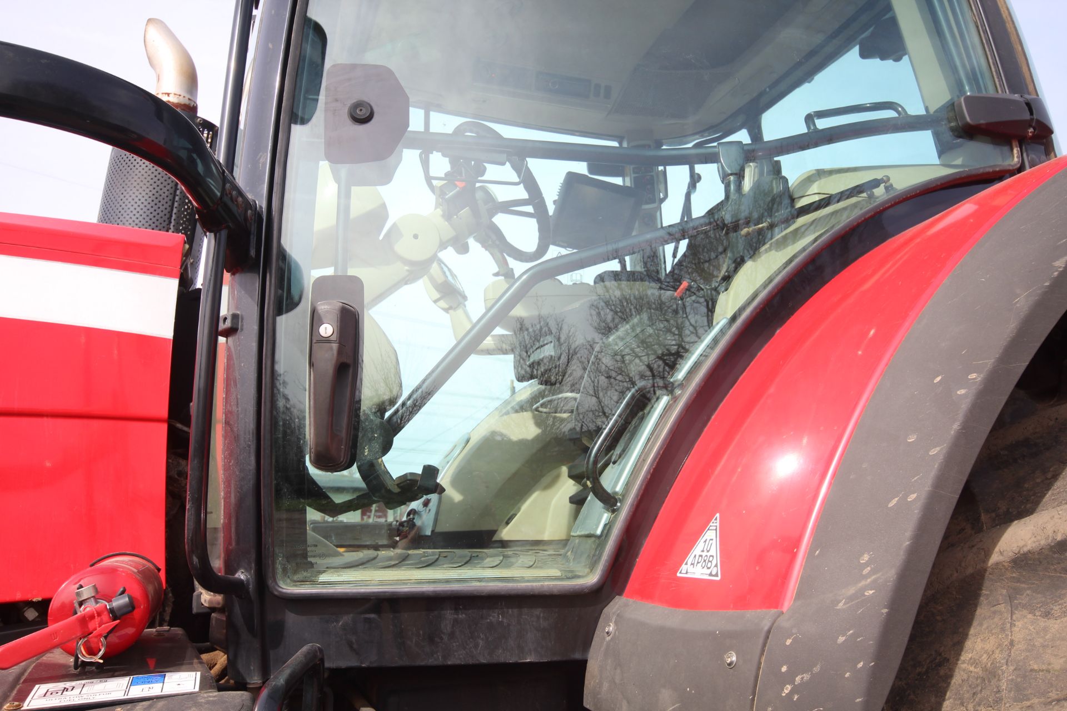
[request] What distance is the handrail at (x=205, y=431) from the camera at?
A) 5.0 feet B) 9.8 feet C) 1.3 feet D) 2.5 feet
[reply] A) 5.0 feet
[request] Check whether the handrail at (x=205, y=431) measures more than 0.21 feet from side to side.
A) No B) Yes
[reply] A) No
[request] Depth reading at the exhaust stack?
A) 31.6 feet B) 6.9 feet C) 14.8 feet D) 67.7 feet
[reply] B) 6.9 feet
